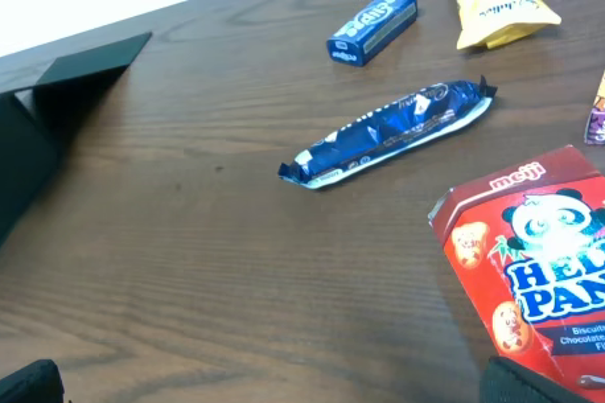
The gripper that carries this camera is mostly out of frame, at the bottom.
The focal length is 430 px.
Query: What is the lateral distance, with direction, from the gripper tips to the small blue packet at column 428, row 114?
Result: 104 millimetres right
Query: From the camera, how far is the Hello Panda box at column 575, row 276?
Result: 164 millimetres
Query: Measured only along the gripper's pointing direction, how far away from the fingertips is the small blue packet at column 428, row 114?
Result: 212 millimetres
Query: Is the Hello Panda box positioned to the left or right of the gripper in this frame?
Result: right
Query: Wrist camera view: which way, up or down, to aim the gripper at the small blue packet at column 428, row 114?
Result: up
